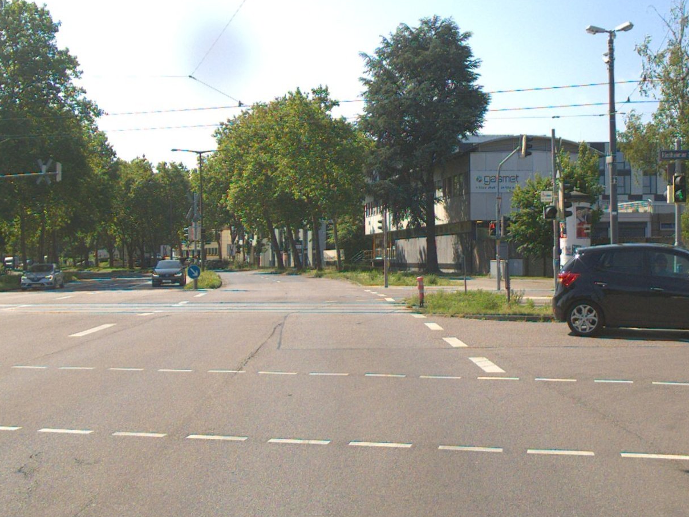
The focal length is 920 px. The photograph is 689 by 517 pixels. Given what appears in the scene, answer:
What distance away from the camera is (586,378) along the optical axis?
10987mm

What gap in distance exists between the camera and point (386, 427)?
8044mm

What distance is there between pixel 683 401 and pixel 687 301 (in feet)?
22.2

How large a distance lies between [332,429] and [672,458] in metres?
2.77

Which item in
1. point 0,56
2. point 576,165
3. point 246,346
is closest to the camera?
point 246,346

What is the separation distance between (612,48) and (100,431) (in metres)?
35.5

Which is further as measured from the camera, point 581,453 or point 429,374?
point 429,374

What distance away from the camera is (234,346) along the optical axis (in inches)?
598

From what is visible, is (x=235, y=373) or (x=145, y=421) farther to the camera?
(x=235, y=373)

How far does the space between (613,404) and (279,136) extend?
54.8m

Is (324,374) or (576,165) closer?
(324,374)

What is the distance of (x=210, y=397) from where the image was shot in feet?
32.0

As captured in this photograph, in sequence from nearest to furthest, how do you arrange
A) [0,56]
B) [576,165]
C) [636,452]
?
[636,452] → [576,165] → [0,56]

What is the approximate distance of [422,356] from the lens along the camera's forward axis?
44.1 ft

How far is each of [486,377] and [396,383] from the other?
1.24 meters

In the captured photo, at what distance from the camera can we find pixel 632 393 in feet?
32.5

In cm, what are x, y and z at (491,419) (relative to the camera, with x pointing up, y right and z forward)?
(-142, 136, 851)

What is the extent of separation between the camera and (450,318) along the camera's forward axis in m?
20.3

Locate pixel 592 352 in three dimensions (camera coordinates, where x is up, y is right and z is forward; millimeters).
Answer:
(-1342, 3731, 13715)

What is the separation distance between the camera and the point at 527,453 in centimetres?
691

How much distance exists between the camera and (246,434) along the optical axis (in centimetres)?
781

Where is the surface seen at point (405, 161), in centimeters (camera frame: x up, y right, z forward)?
(662, 442, 6605)

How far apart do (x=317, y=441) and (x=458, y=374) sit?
4.53 m
